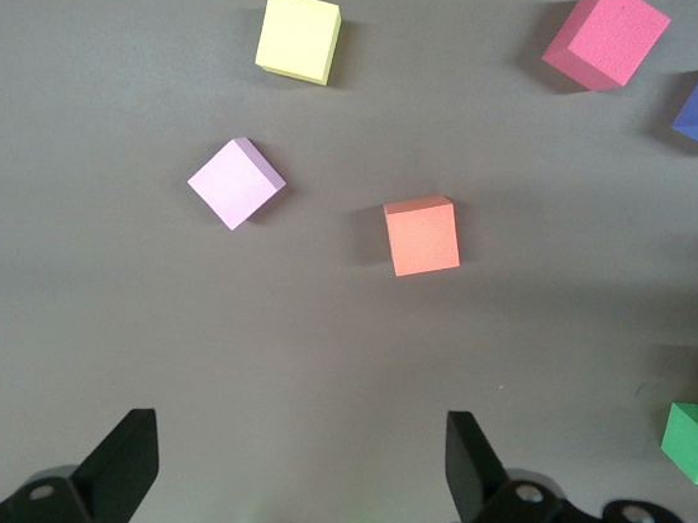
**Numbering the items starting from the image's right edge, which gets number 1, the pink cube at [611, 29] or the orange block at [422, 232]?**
the pink cube

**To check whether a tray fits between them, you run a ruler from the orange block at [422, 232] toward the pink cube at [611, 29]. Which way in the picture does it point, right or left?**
right

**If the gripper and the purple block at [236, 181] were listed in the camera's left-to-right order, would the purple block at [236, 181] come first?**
yes

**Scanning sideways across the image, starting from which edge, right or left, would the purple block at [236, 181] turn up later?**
right

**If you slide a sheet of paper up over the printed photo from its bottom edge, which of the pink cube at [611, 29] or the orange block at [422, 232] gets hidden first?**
the orange block

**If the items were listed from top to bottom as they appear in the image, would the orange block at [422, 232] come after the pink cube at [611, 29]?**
yes

